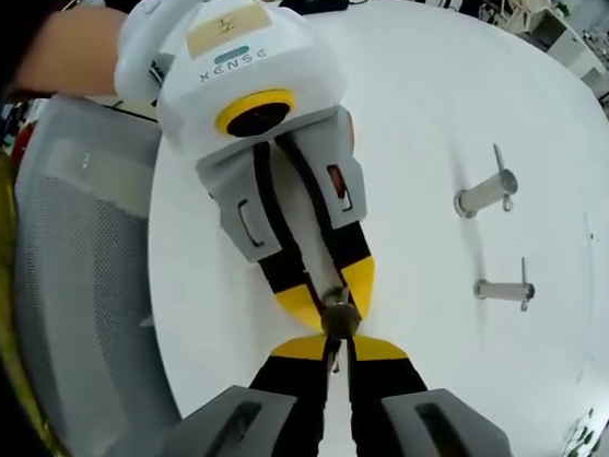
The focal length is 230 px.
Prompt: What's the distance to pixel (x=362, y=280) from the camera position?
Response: Approx. 5 inches.

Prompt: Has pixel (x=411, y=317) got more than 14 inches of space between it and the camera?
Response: No.

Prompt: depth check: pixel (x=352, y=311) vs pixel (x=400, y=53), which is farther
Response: Pixel (x=400, y=53).

